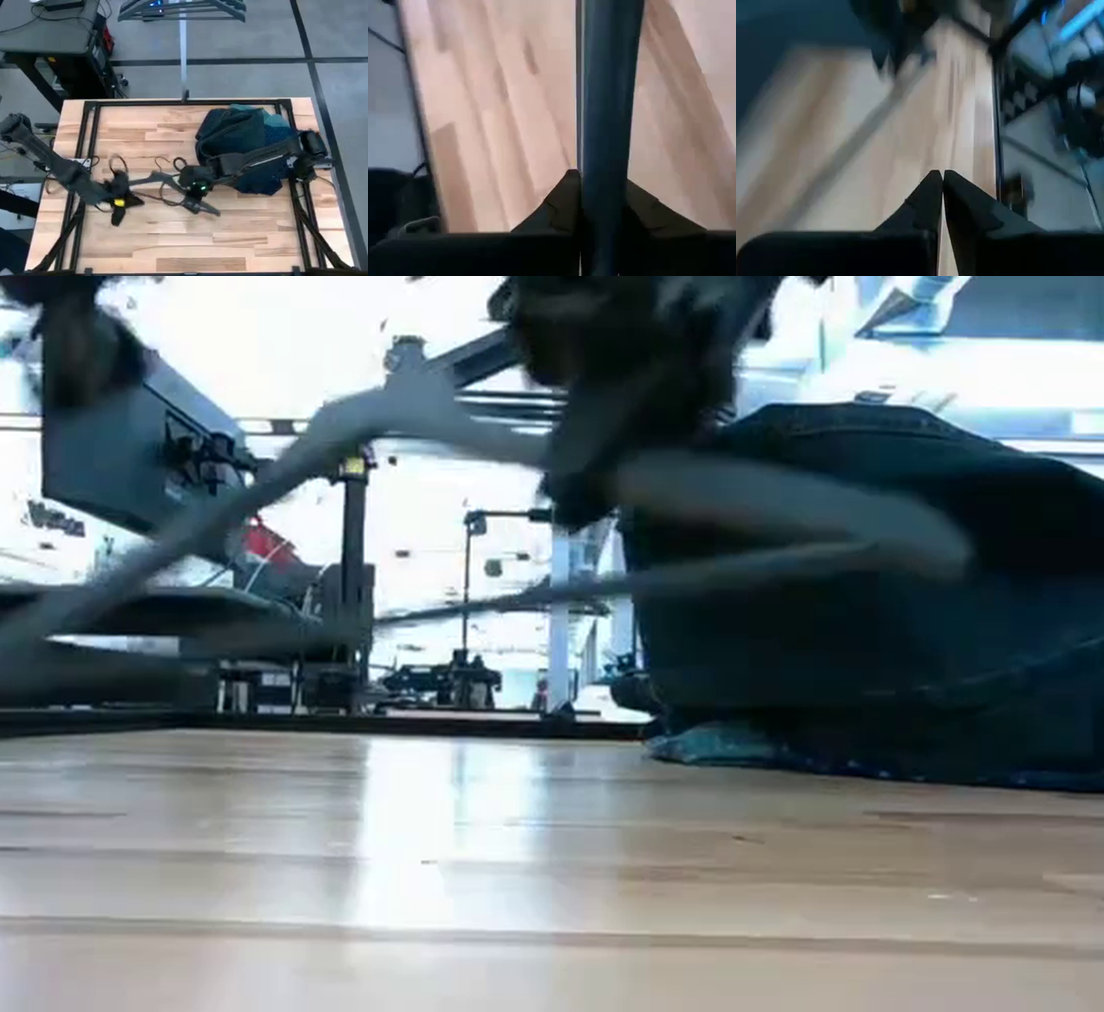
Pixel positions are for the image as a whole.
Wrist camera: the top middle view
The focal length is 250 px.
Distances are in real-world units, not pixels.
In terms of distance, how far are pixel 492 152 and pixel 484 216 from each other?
0.238 ft

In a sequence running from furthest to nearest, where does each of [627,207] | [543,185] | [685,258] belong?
[543,185], [627,207], [685,258]

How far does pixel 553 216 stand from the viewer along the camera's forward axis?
0.211 ft

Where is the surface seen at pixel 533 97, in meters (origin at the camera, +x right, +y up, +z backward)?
(-0.018, 0.041, -0.254)

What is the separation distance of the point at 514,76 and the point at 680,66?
162mm

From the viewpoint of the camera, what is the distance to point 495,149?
27.7cm

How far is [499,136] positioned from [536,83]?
0.072 m

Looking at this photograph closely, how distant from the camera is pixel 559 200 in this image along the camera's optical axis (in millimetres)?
73

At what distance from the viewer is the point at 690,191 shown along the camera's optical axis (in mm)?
180

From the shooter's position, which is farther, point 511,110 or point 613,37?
point 511,110

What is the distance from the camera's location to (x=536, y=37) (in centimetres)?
25.5

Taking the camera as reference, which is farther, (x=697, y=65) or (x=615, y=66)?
(x=697, y=65)

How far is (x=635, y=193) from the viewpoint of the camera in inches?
3.07

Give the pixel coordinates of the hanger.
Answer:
[604,165]

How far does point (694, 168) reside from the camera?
0.179 m

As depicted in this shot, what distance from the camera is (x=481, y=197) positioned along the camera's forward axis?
0.285 m

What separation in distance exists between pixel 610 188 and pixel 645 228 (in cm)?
1.3

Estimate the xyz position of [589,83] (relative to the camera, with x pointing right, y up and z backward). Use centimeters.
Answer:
(0.9, 1.3, -5.7)
